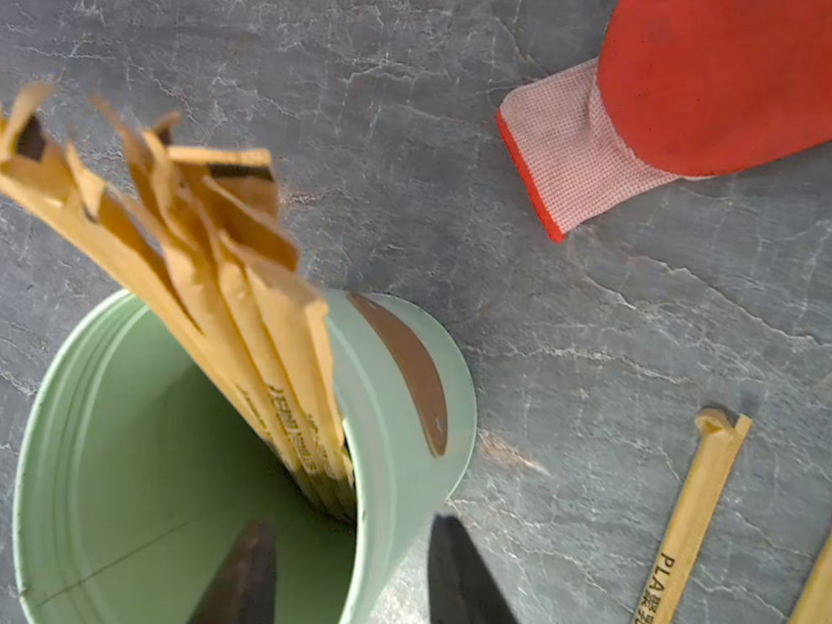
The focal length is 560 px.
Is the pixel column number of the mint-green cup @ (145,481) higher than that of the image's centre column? no
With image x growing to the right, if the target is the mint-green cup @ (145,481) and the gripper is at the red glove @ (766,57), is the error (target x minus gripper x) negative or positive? negative
